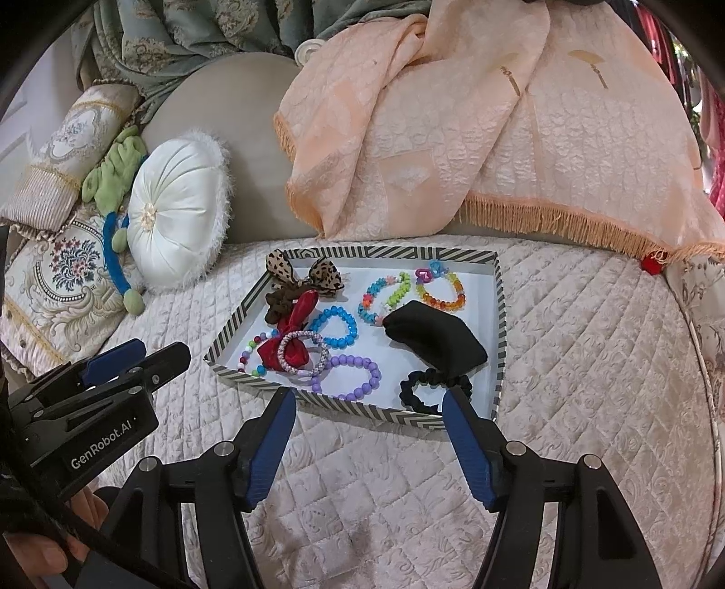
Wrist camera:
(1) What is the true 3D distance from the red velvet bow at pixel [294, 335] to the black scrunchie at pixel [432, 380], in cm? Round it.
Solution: 16 cm.
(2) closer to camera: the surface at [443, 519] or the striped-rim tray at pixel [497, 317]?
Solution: The surface at [443, 519].
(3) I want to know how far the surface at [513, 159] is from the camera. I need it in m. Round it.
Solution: 0.30 m.
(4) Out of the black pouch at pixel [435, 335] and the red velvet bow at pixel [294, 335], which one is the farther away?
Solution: The red velvet bow.
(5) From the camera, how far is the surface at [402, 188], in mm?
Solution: 399 mm.
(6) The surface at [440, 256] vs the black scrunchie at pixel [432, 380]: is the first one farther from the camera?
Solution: Yes.
